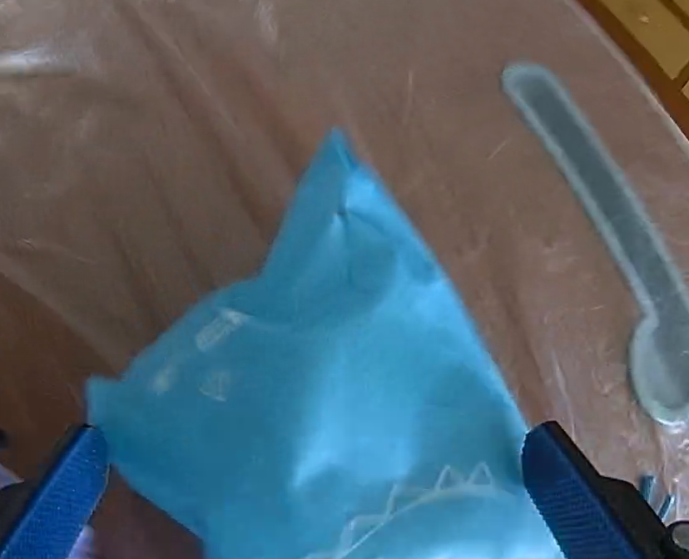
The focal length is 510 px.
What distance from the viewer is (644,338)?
15.5cm

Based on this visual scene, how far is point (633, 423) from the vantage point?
0.475ft

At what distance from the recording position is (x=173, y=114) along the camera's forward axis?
164 millimetres

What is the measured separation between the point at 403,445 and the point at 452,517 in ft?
0.062

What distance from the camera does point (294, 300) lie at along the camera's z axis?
10.8 centimetres

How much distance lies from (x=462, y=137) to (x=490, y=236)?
0.126 feet

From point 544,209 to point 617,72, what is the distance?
0.317ft

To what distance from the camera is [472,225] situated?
161mm

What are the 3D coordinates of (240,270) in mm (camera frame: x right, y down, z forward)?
(-30, -3, 148)

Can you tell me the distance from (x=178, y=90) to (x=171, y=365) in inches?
4.26

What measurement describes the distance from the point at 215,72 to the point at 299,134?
0.138 feet

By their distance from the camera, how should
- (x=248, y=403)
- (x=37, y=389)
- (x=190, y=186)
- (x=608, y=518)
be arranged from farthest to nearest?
(x=190, y=186), (x=37, y=389), (x=248, y=403), (x=608, y=518)

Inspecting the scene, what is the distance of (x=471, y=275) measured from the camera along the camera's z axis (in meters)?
0.155

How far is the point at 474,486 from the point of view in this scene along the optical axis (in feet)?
0.325

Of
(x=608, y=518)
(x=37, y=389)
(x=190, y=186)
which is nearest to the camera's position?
(x=608, y=518)

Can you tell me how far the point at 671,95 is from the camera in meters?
1.231

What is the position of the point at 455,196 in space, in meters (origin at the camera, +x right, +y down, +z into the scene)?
(0.036, -0.027, 0.164)

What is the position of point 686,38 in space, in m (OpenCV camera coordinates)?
(0.968, -0.680, 1.086)

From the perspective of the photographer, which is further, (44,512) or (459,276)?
(459,276)

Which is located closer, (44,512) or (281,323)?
(44,512)

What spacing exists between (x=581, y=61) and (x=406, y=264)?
0.159 metres

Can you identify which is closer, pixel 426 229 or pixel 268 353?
pixel 268 353

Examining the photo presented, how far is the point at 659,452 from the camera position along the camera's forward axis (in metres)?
0.142
